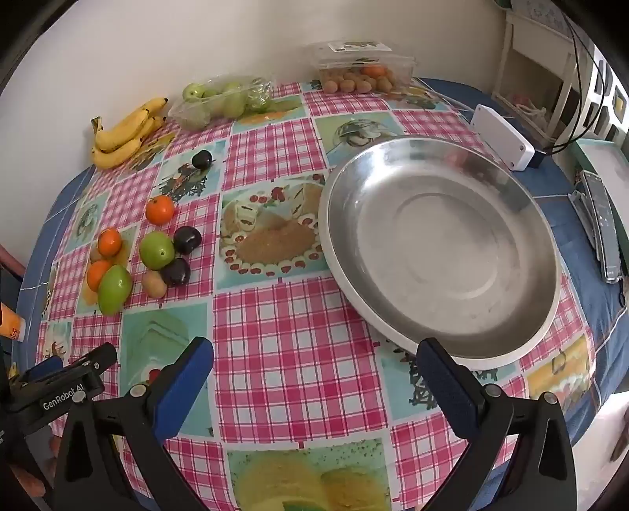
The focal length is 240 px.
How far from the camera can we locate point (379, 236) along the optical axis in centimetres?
20.6

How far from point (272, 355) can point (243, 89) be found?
1.226ft

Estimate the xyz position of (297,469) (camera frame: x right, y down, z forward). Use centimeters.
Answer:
(-1.2, 14.1, 12.8)

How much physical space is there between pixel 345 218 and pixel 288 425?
172mm

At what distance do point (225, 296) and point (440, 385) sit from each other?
0.176 metres

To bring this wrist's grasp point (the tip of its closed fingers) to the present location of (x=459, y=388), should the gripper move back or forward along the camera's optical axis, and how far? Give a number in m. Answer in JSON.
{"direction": "back", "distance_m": 0.073}

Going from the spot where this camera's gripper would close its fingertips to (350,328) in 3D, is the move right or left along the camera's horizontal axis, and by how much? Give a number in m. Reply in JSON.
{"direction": "right", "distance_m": 0.026}

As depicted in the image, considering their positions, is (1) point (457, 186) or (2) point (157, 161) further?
(2) point (157, 161)

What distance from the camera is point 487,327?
15.7cm

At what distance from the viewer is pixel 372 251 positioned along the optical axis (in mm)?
200

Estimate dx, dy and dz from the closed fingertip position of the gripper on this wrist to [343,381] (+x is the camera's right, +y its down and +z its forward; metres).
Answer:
(0.020, 0.042, 0.027)

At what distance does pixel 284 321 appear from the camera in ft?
0.597

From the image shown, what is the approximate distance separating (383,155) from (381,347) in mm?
185

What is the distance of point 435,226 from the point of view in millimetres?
204

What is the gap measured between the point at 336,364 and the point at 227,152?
0.297 metres

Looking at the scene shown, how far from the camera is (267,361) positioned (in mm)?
168

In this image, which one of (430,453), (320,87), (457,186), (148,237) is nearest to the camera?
(430,453)

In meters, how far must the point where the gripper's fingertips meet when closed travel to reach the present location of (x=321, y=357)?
0.046

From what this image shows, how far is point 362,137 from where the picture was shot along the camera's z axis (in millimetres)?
274

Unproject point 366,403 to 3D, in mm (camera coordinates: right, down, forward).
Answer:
(37, 93, 147)

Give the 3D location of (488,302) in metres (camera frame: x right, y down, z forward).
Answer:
(0.150, 0.028, 0.166)

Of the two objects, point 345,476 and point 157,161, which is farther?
point 157,161

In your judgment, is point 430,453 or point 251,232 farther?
point 251,232

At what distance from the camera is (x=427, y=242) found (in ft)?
0.650

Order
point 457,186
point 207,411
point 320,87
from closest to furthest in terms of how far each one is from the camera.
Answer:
1. point 207,411
2. point 457,186
3. point 320,87

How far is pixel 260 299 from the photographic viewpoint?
0.192 meters

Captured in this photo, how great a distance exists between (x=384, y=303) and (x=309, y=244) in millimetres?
82
